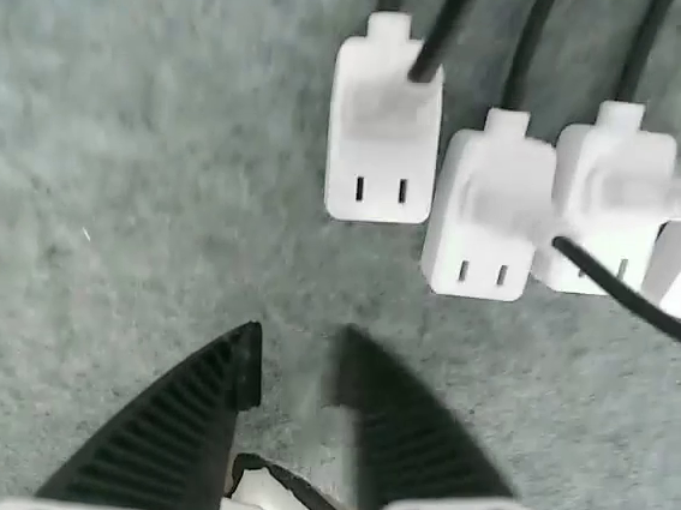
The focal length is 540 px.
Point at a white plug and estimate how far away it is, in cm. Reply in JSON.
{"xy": [386, 117], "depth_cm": 14.2}
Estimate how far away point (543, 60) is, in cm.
16.0
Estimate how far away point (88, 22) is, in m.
0.16
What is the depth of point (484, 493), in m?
0.08
